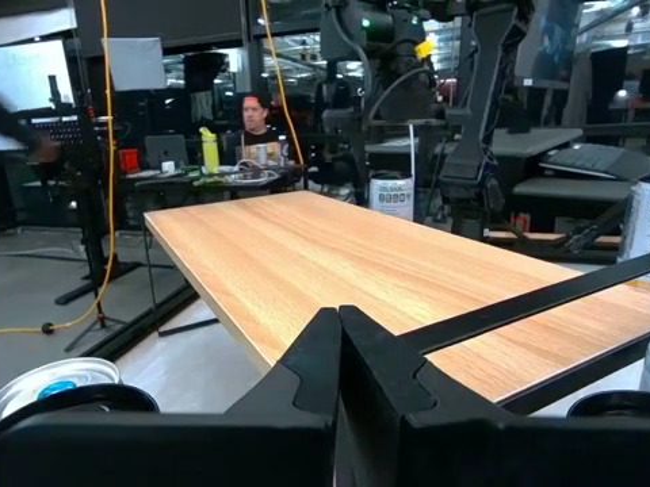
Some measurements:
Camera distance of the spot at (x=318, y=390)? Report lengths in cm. 6.4 centimetres
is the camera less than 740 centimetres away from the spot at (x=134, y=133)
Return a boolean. true
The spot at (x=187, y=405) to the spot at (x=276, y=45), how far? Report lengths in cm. 353.5 centimetres
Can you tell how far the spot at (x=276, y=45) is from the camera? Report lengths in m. 3.459 metres
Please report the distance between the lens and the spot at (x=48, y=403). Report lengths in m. 0.168 metres
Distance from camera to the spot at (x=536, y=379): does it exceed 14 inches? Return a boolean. false
